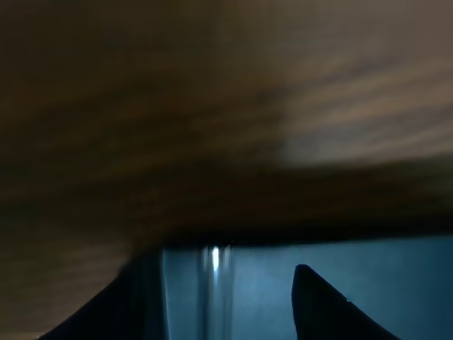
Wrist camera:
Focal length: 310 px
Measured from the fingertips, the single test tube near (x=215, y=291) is 5.9 centimetres away.
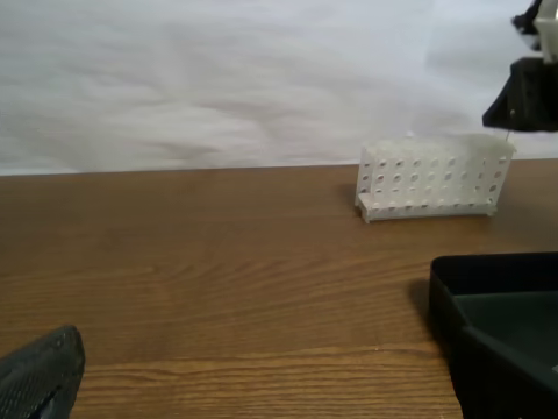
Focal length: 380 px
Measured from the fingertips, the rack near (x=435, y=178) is 43.0 centimetres away.
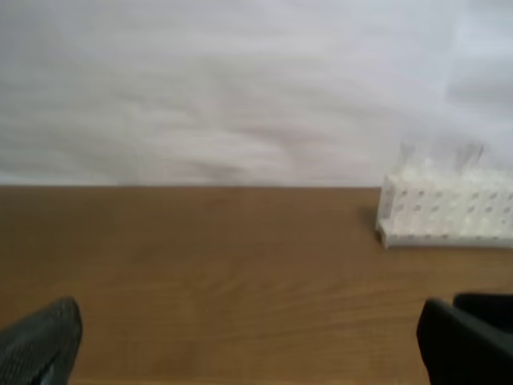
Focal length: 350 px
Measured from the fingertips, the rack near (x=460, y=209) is 43.1 centimetres away.
